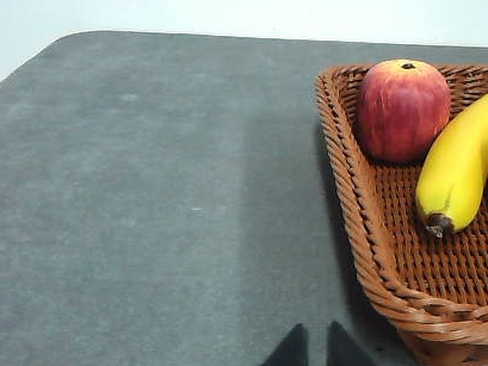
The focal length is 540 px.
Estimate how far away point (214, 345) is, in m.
0.27
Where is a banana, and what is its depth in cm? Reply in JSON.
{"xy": [464, 152], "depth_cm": 35.3}
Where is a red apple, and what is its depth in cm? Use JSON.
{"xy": [402, 107], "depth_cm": 37.7}
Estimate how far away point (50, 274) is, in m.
0.31
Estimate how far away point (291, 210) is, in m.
0.37
